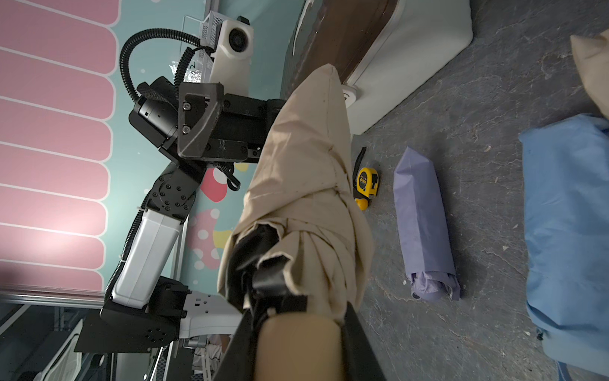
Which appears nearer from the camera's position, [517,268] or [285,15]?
[517,268]

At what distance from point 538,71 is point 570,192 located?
0.508 ft

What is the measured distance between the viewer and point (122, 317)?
0.375 meters

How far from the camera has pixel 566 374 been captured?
22.9cm

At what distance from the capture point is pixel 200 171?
34.3cm

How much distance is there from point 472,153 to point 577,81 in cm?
11.5

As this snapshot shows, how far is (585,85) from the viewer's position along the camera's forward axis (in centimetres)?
21.0

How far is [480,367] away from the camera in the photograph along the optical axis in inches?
11.64

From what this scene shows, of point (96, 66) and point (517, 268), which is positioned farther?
point (96, 66)

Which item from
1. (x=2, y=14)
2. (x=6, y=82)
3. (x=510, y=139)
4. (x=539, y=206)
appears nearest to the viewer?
(x=539, y=206)

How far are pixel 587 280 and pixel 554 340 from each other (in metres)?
0.049

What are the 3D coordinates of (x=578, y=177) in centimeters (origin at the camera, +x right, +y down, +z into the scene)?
(21.1, -0.9, 20.4)

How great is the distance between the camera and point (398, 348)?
417mm

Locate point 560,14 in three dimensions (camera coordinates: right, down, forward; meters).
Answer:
(0.270, -0.173, 0.274)

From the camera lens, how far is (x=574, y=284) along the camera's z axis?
0.198m

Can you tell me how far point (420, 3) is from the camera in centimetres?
33.0

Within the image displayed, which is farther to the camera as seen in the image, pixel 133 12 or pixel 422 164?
pixel 133 12

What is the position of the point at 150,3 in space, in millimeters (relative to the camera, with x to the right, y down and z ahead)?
(-371, -418, 575)

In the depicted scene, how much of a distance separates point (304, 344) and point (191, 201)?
1.046 feet

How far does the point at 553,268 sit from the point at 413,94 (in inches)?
13.91

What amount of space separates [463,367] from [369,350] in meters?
0.333

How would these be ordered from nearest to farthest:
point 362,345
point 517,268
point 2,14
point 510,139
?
point 362,345, point 517,268, point 510,139, point 2,14

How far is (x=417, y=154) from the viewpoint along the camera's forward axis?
387 mm
